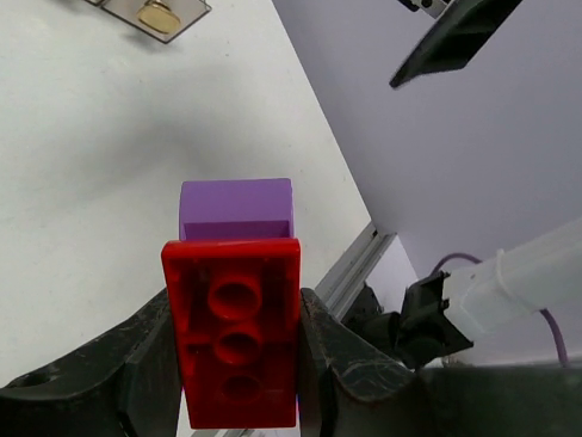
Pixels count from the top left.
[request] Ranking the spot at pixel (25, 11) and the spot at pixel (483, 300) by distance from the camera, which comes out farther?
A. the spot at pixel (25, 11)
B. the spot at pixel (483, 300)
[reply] B
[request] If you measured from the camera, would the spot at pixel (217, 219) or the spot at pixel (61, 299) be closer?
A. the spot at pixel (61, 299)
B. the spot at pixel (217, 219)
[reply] B
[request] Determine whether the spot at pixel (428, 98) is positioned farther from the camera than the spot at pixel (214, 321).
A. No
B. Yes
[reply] B
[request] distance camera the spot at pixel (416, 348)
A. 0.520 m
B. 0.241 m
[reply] A
